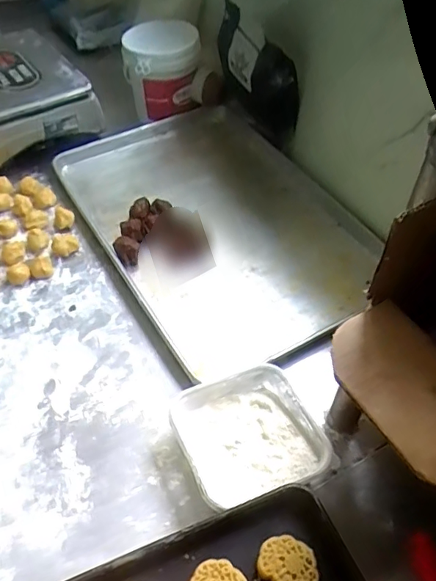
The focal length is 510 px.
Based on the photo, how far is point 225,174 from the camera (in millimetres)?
1000

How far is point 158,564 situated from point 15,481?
217 millimetres

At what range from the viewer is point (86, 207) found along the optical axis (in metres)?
0.913

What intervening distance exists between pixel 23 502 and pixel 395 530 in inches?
16.99

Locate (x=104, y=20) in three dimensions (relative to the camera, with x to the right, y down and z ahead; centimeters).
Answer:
(-26.3, -62.8, 119.0)

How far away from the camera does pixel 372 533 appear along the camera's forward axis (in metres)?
0.576

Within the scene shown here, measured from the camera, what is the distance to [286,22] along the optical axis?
834 millimetres

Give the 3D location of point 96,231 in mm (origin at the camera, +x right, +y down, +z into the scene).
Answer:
(-211, -102, 879)

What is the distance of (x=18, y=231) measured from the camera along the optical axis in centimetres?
85.4

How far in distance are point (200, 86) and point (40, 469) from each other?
2.600 ft

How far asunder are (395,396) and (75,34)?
1.171 meters

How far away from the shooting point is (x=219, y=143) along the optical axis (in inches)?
40.47

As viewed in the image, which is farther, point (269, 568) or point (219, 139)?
point (219, 139)

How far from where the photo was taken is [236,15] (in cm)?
82.2

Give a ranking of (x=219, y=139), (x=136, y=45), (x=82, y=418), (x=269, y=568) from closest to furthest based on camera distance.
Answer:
1. (x=269, y=568)
2. (x=82, y=418)
3. (x=136, y=45)
4. (x=219, y=139)

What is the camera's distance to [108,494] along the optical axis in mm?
599

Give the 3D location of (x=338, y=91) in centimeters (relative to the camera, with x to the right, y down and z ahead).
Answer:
(19.9, -32.9, 84.7)

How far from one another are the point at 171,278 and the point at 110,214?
190 mm

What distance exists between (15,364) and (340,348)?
1.695ft

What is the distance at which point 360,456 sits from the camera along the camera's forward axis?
0.635 metres

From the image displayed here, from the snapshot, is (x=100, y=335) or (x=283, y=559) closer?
(x=283, y=559)

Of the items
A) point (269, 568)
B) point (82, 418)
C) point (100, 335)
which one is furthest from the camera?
point (100, 335)

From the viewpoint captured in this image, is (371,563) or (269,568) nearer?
(269,568)
